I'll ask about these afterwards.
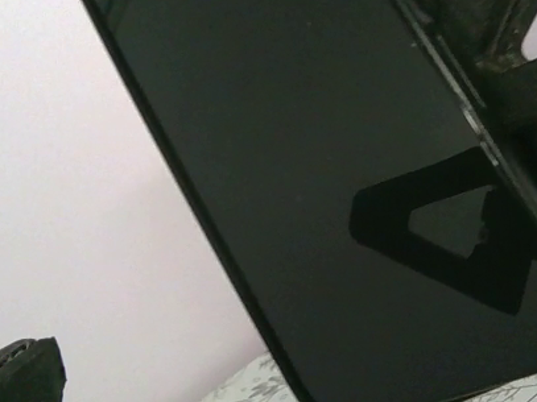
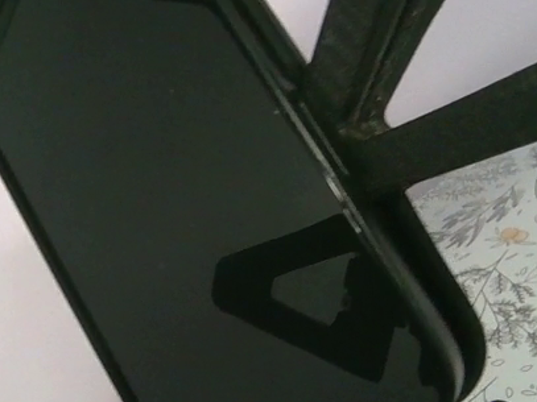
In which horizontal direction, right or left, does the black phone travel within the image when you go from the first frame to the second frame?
Left
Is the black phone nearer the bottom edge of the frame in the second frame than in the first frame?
Yes
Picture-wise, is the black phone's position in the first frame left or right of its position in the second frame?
Right
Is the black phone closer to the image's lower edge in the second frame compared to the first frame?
Yes
